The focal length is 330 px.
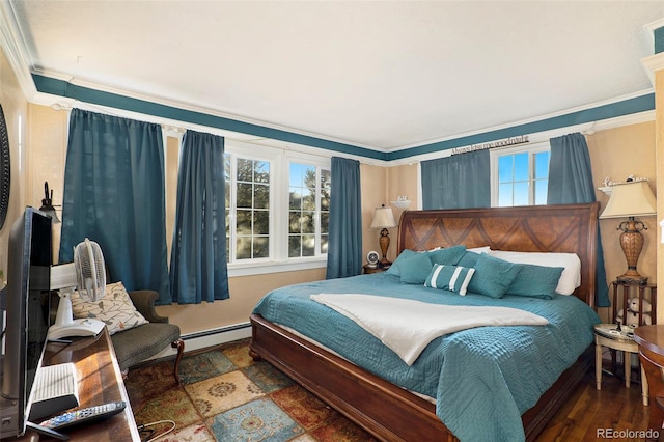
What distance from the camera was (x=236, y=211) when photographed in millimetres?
3801

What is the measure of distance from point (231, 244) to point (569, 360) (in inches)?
126

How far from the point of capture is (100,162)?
2.85 meters

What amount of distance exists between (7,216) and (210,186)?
160 cm

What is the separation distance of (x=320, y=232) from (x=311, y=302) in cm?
202

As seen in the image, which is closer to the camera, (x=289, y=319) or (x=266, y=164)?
(x=289, y=319)

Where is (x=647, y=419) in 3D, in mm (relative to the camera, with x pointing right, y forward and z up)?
(2095, 2191, -1317)

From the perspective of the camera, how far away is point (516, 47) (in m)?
2.18

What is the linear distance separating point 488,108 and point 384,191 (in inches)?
84.9

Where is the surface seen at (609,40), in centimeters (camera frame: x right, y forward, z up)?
(177, 210, 115)

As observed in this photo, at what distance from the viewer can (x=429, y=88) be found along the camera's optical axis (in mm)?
2869

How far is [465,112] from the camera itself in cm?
347

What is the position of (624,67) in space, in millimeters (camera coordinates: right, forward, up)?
(2187, 2475, 1146)

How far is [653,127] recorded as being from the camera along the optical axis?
2918mm

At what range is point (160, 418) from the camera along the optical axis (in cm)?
222

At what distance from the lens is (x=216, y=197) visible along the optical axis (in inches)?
138

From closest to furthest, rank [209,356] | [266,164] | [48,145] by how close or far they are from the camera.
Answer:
[48,145] → [209,356] → [266,164]

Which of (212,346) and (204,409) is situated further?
(212,346)

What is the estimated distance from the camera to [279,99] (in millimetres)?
3121

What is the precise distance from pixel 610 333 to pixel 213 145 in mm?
3877

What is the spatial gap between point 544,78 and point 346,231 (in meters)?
2.76

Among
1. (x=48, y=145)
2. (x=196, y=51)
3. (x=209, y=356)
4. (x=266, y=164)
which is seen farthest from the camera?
(x=266, y=164)

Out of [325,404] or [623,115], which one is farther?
[623,115]
